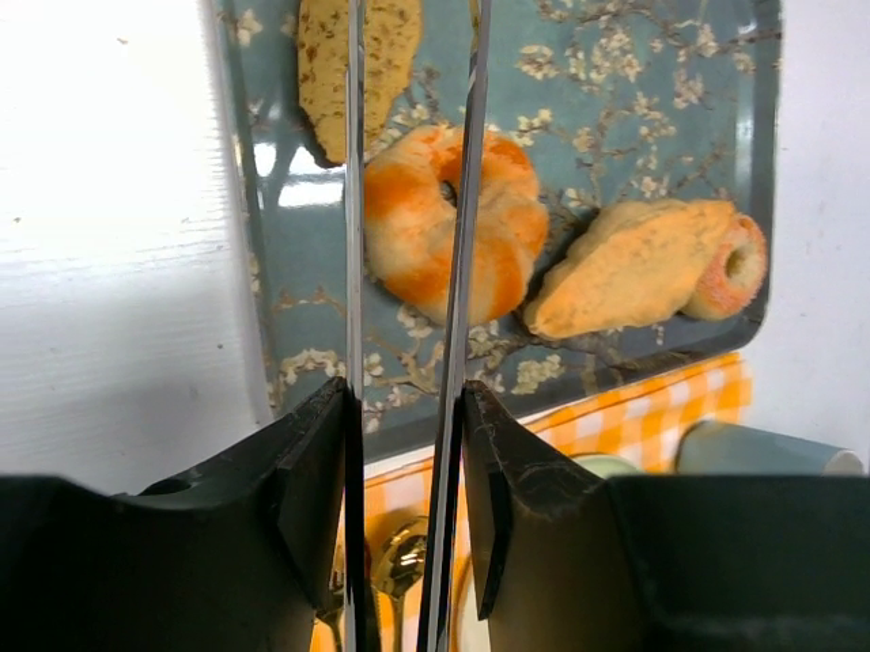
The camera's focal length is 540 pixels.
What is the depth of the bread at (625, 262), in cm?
35.8
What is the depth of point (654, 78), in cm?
38.4
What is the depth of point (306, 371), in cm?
28.5
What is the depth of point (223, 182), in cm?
25.4
